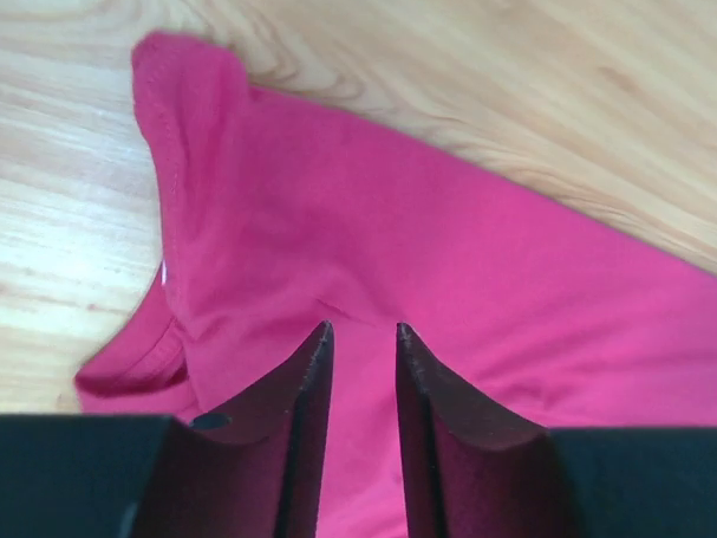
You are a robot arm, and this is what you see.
> Give the depth of the spot at [409, 160] relative to the camera. Use centimeters. Return JSON.
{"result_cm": 21.6}
> What distance separates the spot at [336, 150] from the camera? Use centimeters. Return JSON.
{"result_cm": 20.2}
> What's the depth of the spot at [138, 20] in this frame? Use centimeters. Return JSON.
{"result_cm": 17.4}
> The spot at [444, 71] — depth? Use centimeters. Return JSON.
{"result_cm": 21.2}
> depth from camera for the spot at [601, 79]
Use centimeters. Return JSON.
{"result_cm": 23.5}
> Quick check: how far is the spot at [444, 71] from the spot at [336, 150]? Use centimeters. Return JSON.
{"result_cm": 6.4}
> Checking: how far is the spot at [697, 276] from the spot at [409, 160]? Use centimeters. Return JSON.
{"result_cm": 23.6}
